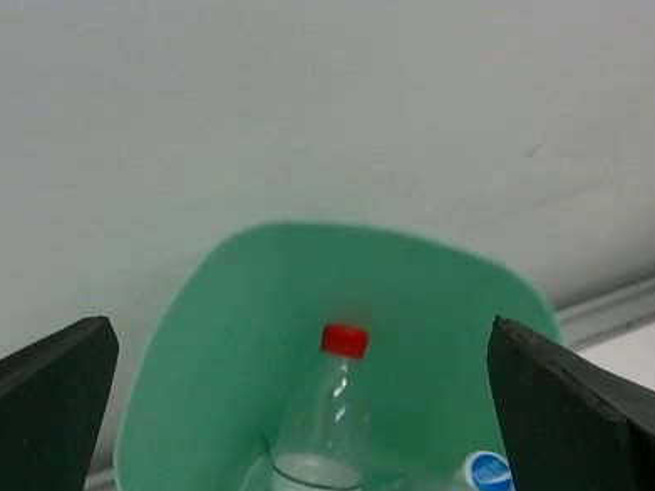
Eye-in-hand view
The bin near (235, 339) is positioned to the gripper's left.
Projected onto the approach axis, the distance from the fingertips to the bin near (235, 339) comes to 148 mm.
